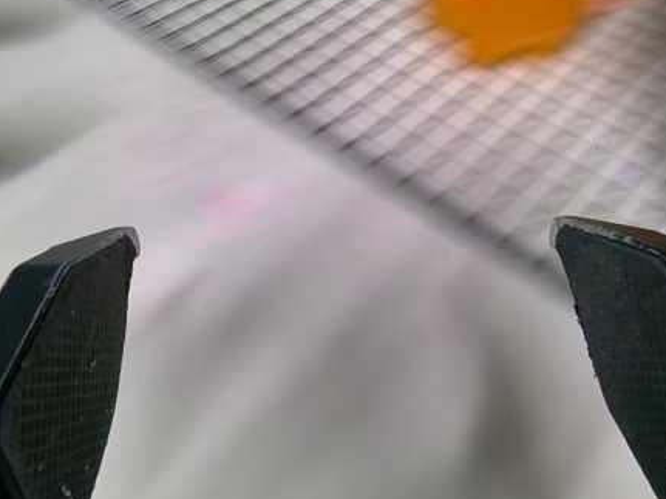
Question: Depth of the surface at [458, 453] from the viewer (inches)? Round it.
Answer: Approximately 6 in

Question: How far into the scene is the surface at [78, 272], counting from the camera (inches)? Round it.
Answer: Approximately 3 in

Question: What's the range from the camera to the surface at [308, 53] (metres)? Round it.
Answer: Approximately 0.25 m

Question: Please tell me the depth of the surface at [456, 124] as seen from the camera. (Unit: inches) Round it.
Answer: Approximately 9 in

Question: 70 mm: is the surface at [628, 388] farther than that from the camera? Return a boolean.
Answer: True

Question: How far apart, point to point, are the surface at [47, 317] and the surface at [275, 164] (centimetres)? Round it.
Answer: Approximately 15 cm

